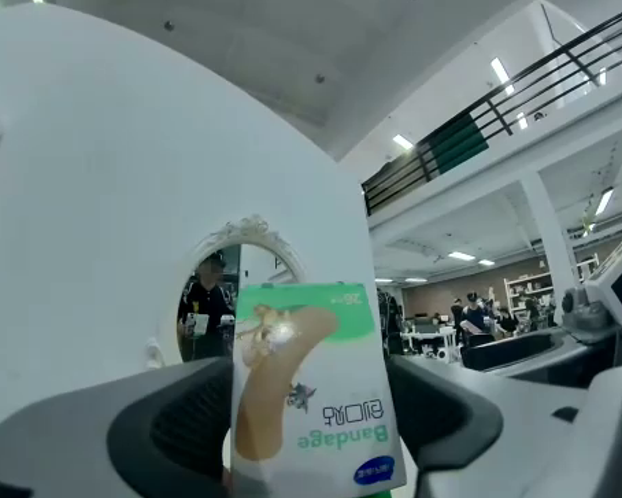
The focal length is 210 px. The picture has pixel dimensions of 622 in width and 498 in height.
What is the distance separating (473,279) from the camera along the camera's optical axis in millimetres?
5505

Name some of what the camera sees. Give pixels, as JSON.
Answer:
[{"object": "small green-and-white bandage box", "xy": [315, 397]}]

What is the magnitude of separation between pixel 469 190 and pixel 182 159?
3272 mm

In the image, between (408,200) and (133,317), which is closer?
(133,317)

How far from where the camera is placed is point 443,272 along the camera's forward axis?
591.9 cm

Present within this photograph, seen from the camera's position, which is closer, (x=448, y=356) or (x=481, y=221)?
(x=481, y=221)

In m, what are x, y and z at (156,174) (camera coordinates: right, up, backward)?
(-0.581, 0.285, -0.660)

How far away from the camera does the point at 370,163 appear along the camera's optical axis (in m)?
5.870

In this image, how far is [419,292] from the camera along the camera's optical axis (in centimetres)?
628.2

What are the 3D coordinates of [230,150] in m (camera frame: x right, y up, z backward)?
(-0.355, 0.442, -0.846)

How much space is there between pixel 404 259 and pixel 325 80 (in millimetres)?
4767

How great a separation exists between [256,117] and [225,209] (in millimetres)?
576

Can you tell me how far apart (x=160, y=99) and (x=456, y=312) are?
706.5 cm

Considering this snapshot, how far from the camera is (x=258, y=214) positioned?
831 millimetres

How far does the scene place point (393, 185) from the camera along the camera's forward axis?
3624mm

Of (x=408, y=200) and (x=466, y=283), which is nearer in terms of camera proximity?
(x=408, y=200)

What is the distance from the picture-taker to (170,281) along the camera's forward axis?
605 millimetres

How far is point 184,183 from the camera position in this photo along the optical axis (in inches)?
27.90
